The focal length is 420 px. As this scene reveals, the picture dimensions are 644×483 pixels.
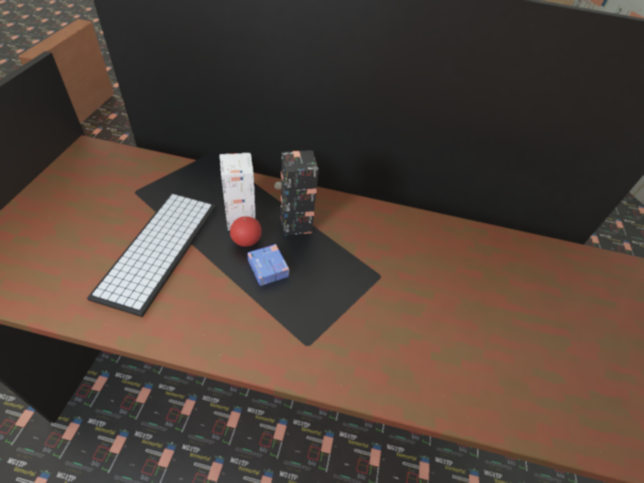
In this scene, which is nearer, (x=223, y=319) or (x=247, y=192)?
(x=223, y=319)

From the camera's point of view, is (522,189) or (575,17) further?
(522,189)

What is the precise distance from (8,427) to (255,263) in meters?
1.201

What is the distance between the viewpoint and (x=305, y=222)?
1.056 meters

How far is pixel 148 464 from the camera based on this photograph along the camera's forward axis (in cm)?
140.6

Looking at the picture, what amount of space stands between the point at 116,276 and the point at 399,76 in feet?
2.987

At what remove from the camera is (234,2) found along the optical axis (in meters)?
1.137

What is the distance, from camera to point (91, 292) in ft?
2.955

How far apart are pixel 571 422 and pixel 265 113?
117.1 centimetres

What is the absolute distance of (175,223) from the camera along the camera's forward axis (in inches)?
41.31

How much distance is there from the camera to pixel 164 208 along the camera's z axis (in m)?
1.081

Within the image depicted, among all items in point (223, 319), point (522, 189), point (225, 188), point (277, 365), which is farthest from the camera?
point (522, 189)

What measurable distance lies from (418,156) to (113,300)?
983 mm

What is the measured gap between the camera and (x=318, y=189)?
1.206 meters

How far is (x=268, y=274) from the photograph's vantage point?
0.954 meters

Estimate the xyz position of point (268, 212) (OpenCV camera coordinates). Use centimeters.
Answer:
(-14.5, -8.0, 112.7)

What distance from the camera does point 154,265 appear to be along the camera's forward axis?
0.960m

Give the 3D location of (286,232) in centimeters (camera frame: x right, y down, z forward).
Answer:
(-9.2, -2.4, 106.8)

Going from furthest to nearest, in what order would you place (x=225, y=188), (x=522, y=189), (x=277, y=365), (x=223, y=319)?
1. (x=522, y=189)
2. (x=225, y=188)
3. (x=223, y=319)
4. (x=277, y=365)

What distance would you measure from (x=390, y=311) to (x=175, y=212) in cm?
59.6

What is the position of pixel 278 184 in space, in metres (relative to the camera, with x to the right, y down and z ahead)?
(-0.123, -0.160, 1.171)

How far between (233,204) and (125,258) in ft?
0.909
